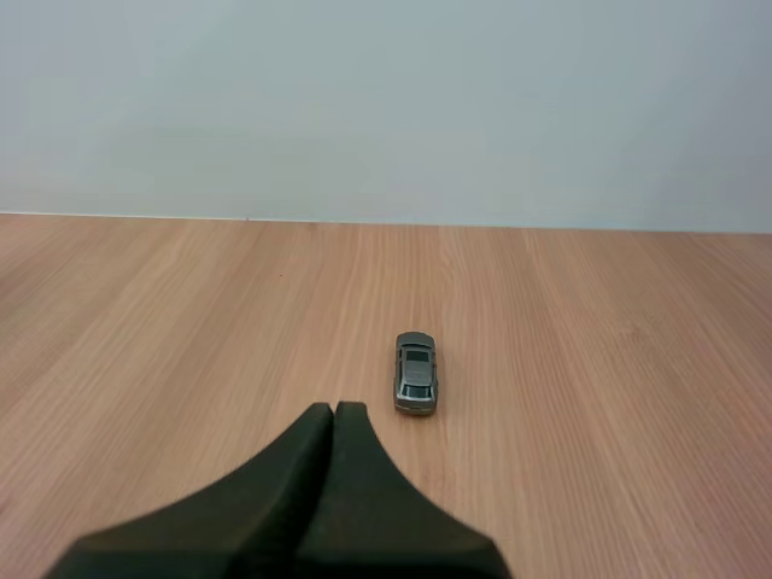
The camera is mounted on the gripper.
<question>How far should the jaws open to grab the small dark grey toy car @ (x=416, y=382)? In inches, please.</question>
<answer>Approximately 0.9in.</answer>
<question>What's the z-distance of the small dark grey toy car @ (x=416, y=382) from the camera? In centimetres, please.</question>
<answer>Approximately 27.2cm.</answer>
